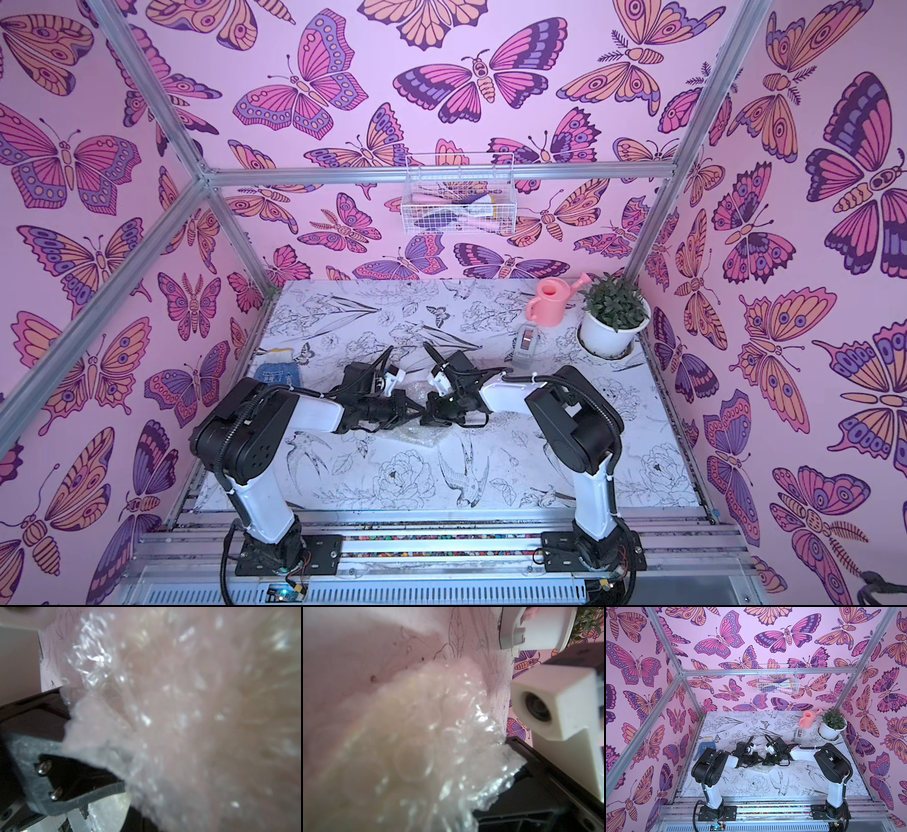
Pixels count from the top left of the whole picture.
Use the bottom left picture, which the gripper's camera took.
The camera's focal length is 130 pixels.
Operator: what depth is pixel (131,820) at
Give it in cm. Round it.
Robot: 6 cm
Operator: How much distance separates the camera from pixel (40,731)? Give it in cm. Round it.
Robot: 6 cm
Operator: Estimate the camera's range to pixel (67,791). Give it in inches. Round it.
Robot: 3 in
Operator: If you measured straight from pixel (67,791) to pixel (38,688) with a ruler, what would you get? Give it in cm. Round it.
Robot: 7 cm
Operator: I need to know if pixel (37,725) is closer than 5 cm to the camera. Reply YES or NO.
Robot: NO
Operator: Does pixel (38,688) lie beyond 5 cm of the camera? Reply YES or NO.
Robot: YES
